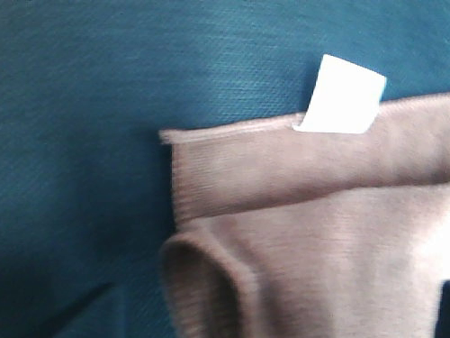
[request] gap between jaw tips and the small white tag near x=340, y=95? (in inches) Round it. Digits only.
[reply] 4
